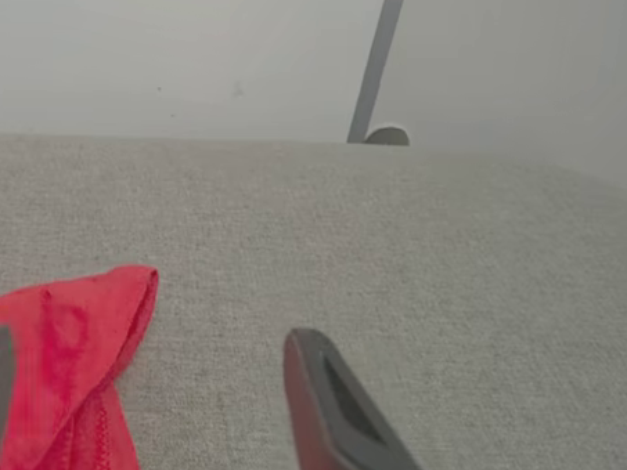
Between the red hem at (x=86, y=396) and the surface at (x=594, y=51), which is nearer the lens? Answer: the red hem at (x=86, y=396)
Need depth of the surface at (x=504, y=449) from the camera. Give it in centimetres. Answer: around 25.3 centimeters
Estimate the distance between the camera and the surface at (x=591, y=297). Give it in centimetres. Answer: around 34.0 centimeters
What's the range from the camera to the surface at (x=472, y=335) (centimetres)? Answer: around 29.6 centimeters
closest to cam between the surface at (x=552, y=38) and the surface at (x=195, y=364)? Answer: the surface at (x=195, y=364)
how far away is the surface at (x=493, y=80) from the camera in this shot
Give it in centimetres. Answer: around 66.3 centimeters
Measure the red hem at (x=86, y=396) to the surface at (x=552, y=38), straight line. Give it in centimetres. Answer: around 56.7 centimeters
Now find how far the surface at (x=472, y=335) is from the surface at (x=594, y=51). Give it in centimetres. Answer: around 46.6 centimeters
